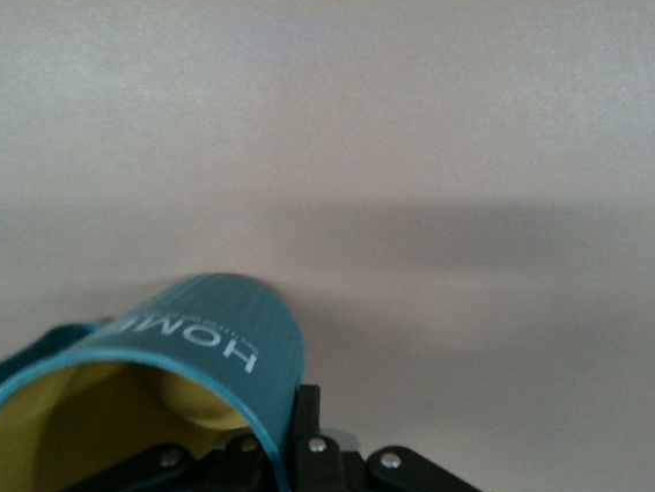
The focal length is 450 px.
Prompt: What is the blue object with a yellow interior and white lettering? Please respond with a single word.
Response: Mug

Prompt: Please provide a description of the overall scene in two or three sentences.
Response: A blue mug with a yellow interior and white lettering is seen at the lower left, with its open end facing the camera. Black gripper fingers with metal screws are at the bottom edge, with one reaching inside the mug and another outside it. The background is a plain, pale greyish surface with soft shadows.

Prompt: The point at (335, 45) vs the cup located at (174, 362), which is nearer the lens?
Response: the cup located at (174, 362)

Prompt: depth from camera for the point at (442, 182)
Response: 19.0 centimeters

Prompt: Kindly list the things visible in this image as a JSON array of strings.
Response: ["mug", "robot gripper", "plain pale surface"]

